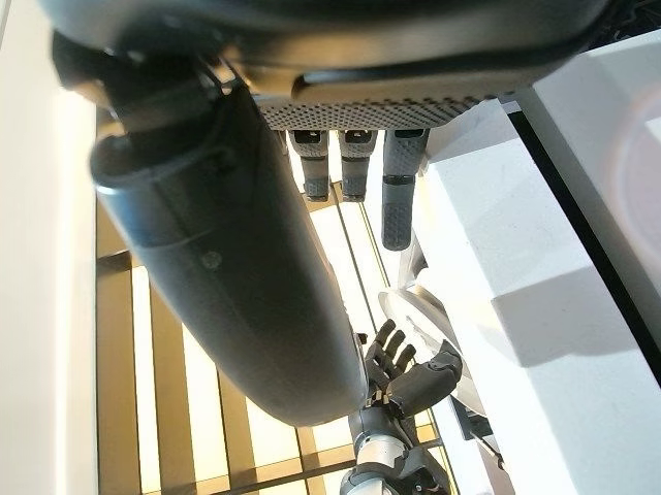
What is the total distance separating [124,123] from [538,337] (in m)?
0.13

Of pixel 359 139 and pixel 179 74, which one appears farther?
pixel 359 139

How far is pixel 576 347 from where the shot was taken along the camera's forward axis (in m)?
0.11

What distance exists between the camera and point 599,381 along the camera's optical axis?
4.07 inches

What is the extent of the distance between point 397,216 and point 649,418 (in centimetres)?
11.0

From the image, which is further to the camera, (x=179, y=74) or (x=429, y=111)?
(x=429, y=111)

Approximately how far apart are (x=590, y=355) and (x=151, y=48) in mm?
144

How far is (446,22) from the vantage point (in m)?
0.04

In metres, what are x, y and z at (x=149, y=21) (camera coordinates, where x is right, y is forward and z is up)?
(-0.023, 0.039, 0.030)

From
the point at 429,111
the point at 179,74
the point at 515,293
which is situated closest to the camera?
the point at 179,74

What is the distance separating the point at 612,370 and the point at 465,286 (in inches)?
2.16

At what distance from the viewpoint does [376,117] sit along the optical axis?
7.9cm

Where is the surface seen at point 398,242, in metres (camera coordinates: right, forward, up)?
(0.034, 0.153, 0.006)

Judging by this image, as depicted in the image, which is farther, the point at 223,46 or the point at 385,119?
the point at 385,119

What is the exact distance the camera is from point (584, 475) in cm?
9.7

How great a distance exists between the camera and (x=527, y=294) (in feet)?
0.36

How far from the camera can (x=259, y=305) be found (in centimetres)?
6.1

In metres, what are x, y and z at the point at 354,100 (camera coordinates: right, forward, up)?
(0.005, 0.061, 0.031)

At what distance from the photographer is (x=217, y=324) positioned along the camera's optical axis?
0.06 metres

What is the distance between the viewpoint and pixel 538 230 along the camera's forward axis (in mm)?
115

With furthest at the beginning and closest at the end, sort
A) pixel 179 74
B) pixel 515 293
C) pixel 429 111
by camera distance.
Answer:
pixel 515 293
pixel 429 111
pixel 179 74

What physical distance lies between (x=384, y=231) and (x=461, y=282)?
42 millimetres

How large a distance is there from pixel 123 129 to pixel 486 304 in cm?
11.9
